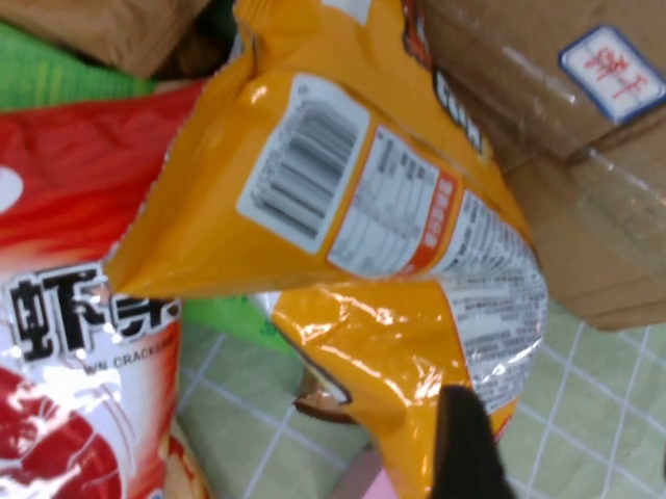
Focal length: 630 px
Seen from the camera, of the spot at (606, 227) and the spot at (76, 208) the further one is the spot at (606, 227).
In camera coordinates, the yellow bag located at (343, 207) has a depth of 17.5 centimeters.
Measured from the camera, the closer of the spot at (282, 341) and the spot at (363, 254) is the spot at (363, 254).
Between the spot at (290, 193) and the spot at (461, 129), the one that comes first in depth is the spot at (290, 193).
